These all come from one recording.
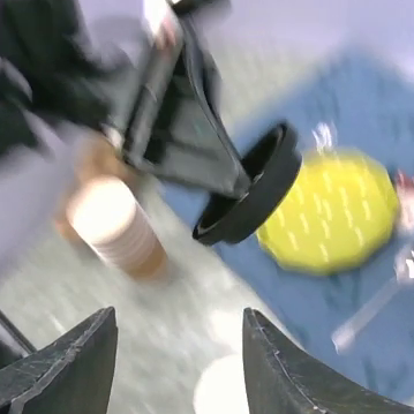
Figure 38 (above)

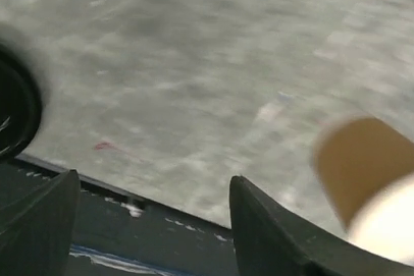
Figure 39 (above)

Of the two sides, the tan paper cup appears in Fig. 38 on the left.
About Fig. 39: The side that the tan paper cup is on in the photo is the right.
